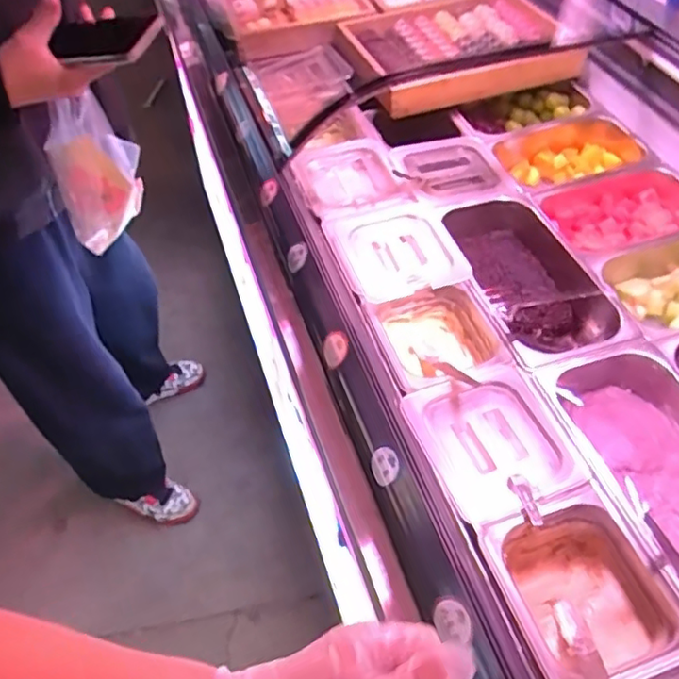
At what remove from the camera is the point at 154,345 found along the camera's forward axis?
158.5 cm

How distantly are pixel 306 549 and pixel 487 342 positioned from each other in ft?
2.543

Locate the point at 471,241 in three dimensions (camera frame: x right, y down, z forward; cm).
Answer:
(21.9, -16.1, 100.9)

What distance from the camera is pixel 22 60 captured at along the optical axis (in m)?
0.606

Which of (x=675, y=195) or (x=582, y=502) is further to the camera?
(x=675, y=195)

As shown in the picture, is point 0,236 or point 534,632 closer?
point 534,632

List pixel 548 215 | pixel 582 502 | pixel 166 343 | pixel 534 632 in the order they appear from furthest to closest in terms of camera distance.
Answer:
pixel 166 343 → pixel 548 215 → pixel 582 502 → pixel 534 632

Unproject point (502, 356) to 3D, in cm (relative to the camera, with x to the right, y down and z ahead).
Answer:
(21.1, 2.1, 79.2)

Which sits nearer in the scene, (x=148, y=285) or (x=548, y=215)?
(x=548, y=215)

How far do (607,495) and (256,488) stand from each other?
41.06 inches

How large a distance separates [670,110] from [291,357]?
84.3 cm

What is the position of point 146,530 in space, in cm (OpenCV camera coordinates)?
(-48.5, 48.0, 153.7)

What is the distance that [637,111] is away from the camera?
118.3cm

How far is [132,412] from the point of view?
49.00 inches

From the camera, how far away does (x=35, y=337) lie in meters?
1.024

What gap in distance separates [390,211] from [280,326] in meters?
0.259

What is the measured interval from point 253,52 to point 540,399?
100.8cm

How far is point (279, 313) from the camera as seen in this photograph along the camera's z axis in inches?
36.69

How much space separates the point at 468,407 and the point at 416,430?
0.074 metres

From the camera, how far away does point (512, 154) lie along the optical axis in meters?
1.172

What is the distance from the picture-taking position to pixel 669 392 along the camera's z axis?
771 mm

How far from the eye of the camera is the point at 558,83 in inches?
49.54

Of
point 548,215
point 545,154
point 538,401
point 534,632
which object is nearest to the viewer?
point 534,632
